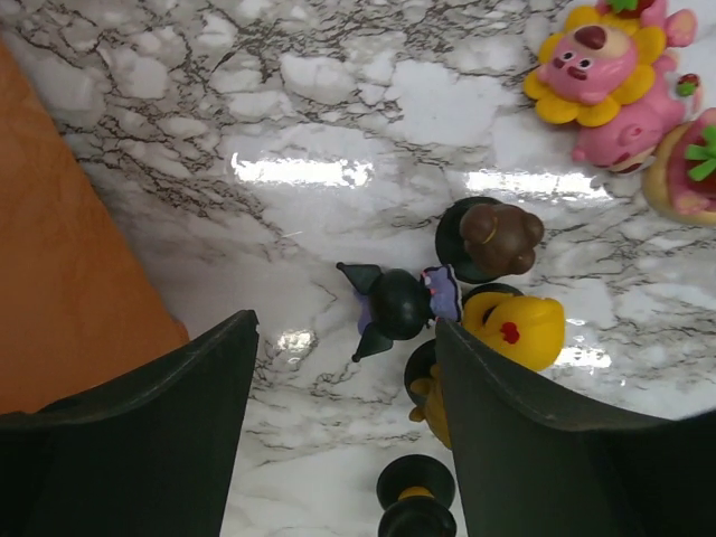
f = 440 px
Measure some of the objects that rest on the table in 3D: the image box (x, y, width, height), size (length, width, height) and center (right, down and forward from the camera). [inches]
pink bear flower figurine: [537, 25, 101, 80], [1.3, 1.2, 1.5], [4.1, -3.6, 8.1] in

